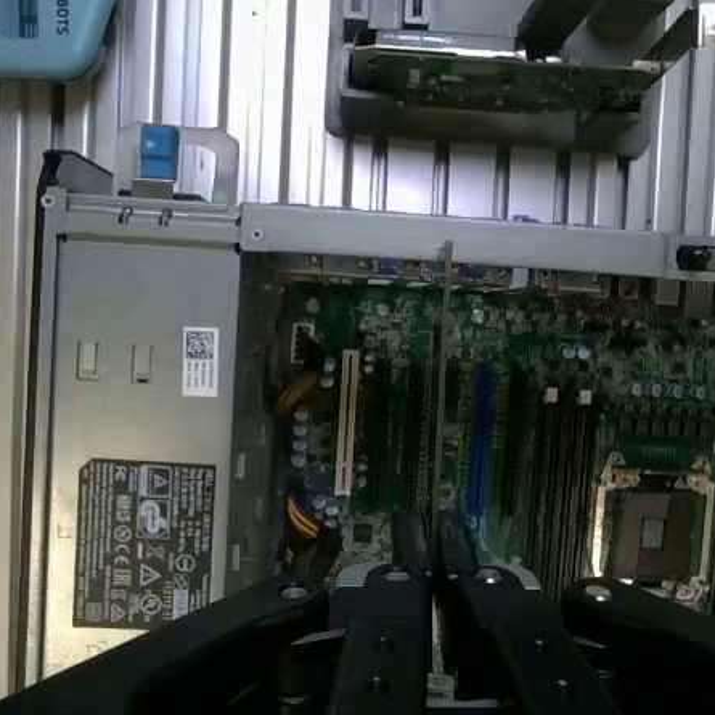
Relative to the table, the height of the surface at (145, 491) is 6 inches.
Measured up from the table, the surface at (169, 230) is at 7 inches.
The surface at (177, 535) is 6 inches above the table.
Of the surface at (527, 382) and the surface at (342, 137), the surface at (342, 137) is lower.
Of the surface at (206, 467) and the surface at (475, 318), the surface at (475, 318) is lower.
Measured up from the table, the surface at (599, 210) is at 0 inches.
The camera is 16 inches above the table.
